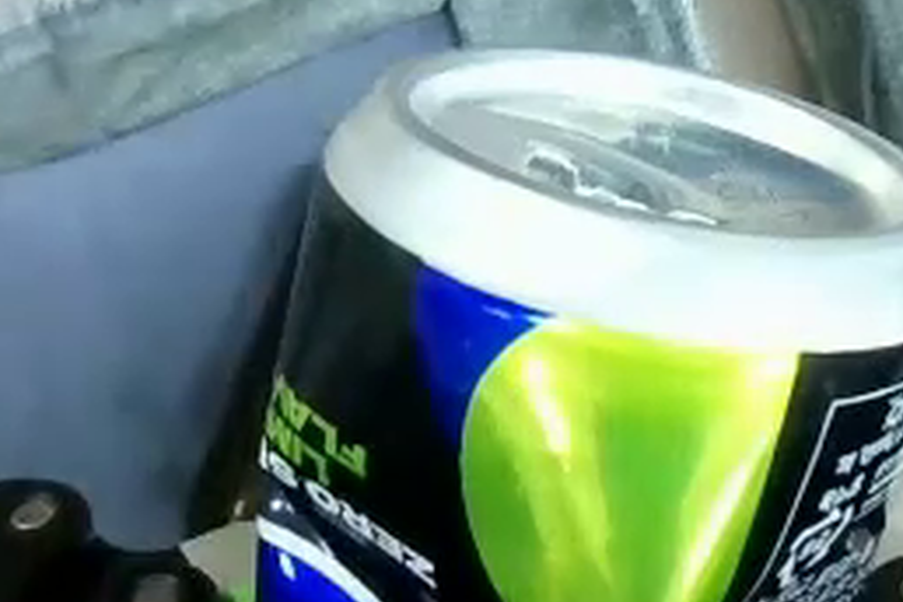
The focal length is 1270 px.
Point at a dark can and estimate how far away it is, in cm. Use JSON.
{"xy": [614, 355], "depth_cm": 8.8}
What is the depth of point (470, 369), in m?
0.091
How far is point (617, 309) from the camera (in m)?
0.088
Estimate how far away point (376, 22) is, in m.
0.359
